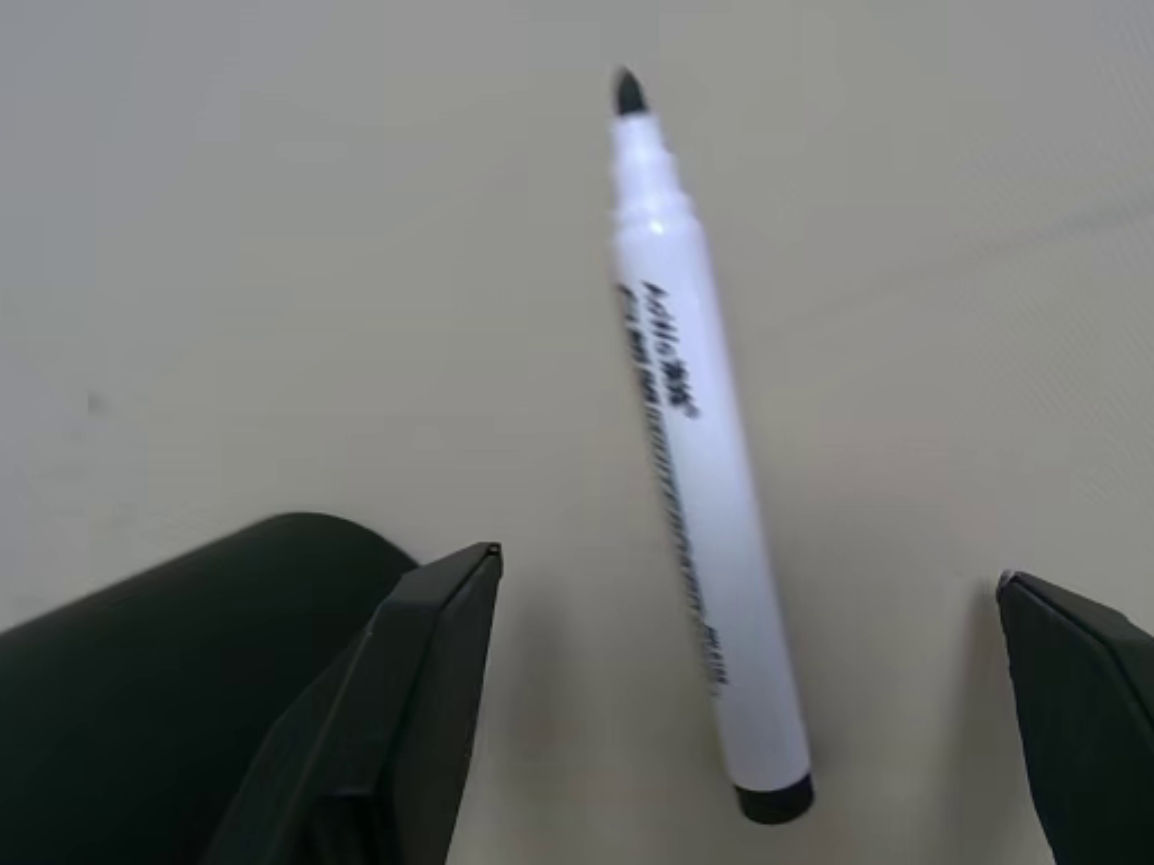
Quick one: is the white marker at (x=701, y=477) under 2.9cm wide?
Yes
Depth of the white marker at (x=701, y=477) from the viewer? A rough figure will do.
13cm
How long is the white marker at (x=701, y=477)? A rough figure will do.
12cm
